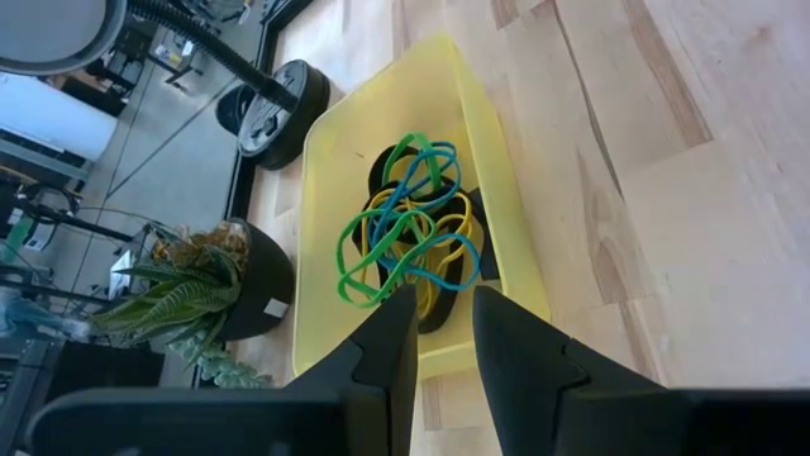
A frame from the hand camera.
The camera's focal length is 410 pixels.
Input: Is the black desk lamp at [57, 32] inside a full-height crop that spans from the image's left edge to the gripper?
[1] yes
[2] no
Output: [1]
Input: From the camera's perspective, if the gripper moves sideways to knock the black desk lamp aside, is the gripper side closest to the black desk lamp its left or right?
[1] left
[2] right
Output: [1]
